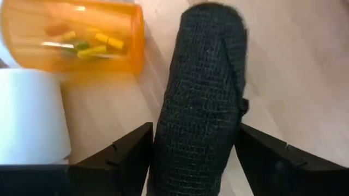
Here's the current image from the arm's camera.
Looking through the camera, the black oblong roll seen at <199, 109> is about 8.1 centimetres away.
The alignment correction needed for the black oblong roll seen at <199, 109> in the gripper frame is 0.0 centimetres to the right and 2.3 centimetres up.
The arm's lateral step to align the jaws with the orange bottle seen at <71, 35> is 6.6 centimetres to the left.
Compared with the fingertips, the white cylinder seen at <30, 118> sits off to the side by 8.4 centimetres to the left.
